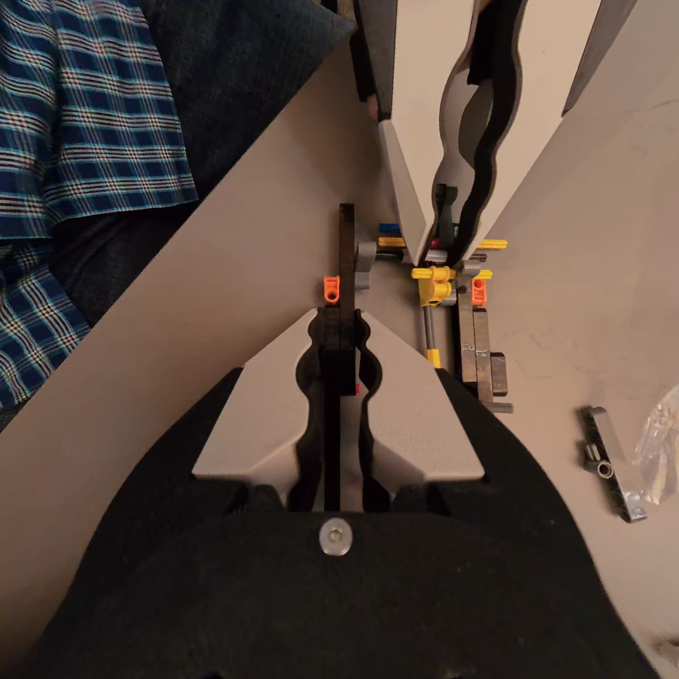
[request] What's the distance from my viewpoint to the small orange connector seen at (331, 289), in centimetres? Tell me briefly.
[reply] Depth: 14.8 cm.
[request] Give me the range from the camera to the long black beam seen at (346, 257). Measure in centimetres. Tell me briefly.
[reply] 15.3 cm, roughly.
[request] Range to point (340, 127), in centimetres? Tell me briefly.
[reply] Roughly 17.3 cm.
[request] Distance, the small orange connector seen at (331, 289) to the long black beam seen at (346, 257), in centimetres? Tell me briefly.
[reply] ~2.0 cm
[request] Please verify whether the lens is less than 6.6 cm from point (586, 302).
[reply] no
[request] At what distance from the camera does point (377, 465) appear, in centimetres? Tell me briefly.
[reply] Approximately 7.2 cm.
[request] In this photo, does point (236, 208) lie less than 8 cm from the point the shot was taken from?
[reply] no
